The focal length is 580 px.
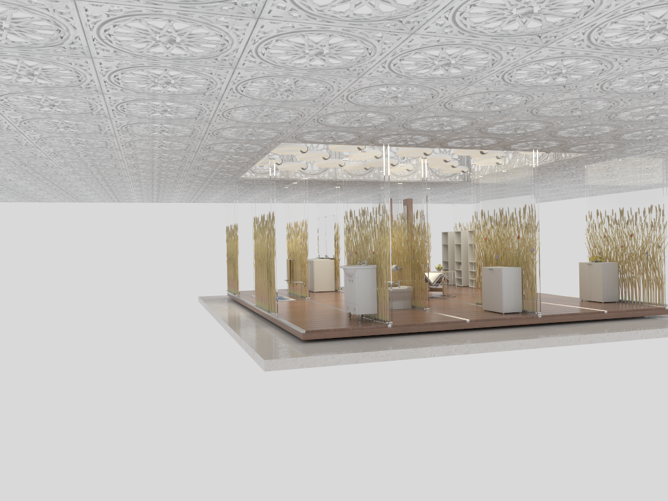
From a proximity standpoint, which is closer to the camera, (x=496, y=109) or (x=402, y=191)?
(x=496, y=109)

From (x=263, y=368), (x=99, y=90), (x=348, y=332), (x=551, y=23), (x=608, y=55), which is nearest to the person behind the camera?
(x=551, y=23)

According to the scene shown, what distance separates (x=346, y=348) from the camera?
731cm

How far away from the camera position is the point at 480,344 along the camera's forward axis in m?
7.47

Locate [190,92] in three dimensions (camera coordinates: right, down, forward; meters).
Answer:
(-1.53, -1.69, 6.17)

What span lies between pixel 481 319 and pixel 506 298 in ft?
2.72

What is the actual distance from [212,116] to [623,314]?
23.1ft

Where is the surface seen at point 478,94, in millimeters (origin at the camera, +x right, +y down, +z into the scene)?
(1628, -1760, 6518)

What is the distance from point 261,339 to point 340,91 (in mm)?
3684

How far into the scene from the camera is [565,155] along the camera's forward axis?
1194 cm

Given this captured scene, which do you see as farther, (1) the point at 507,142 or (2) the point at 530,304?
(1) the point at 507,142

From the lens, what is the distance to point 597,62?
5.42m

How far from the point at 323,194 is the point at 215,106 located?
340 inches

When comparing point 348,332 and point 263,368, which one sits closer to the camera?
point 263,368

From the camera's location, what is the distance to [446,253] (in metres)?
16.3

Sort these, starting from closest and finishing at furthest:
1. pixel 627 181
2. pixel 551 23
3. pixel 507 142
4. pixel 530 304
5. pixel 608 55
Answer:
pixel 551 23 → pixel 608 55 → pixel 530 304 → pixel 507 142 → pixel 627 181

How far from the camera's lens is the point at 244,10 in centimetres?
407

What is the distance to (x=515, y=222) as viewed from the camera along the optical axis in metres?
9.38

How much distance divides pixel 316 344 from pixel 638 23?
16.5 feet

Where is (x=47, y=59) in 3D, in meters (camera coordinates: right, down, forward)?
(-2.48, -1.66, 5.02)

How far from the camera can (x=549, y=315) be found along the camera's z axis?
352 inches

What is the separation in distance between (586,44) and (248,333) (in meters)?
5.97

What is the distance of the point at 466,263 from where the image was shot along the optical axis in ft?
50.0
